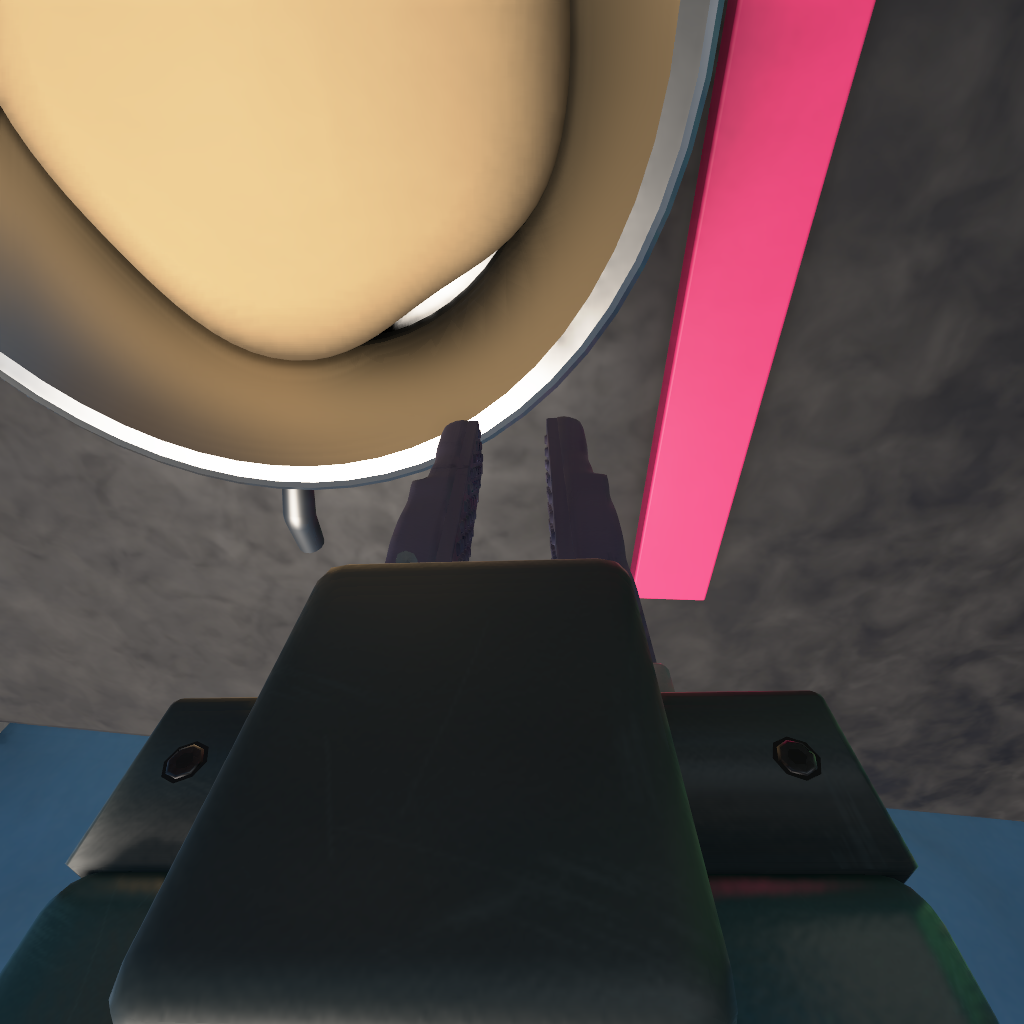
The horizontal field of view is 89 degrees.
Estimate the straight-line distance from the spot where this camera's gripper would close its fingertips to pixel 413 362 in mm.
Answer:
114

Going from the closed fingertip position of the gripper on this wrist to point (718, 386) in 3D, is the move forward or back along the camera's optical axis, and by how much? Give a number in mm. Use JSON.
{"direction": "forward", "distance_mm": 128}

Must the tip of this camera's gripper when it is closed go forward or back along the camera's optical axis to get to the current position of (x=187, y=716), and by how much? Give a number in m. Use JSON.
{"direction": "back", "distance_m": 0.104}

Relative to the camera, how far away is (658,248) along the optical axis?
27.4 cm

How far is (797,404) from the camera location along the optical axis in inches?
12.52

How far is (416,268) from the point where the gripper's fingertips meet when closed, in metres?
0.113

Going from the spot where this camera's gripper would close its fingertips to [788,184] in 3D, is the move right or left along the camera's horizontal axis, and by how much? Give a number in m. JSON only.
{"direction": "right", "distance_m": 0.129}

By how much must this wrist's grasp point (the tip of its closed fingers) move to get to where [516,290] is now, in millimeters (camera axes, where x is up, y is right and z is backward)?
(76, 1, -62)

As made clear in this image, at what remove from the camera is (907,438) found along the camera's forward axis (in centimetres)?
32.7

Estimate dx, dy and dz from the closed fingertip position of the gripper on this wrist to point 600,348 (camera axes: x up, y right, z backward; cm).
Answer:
(7.4, 5.1, -13.7)

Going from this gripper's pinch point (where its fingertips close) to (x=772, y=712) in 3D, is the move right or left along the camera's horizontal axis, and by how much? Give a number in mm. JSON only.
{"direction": "right", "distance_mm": 30}

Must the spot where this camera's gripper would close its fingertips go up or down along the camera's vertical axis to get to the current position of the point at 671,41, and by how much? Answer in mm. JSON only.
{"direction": "up", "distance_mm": 116}

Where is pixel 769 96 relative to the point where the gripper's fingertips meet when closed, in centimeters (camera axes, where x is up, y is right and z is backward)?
(15.8, 11.1, -5.7)

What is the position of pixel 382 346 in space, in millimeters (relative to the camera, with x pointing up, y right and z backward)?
(86, -68, -270)

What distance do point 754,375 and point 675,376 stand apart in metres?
0.044

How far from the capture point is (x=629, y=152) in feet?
0.575

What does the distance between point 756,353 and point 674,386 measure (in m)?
0.046

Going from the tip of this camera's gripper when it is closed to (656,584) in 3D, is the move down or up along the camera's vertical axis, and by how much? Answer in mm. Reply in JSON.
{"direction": "down", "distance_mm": 75}

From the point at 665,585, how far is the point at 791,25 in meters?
0.303

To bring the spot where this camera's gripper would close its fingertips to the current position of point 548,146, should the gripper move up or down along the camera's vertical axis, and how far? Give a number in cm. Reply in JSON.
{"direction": "up", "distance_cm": 12.4}
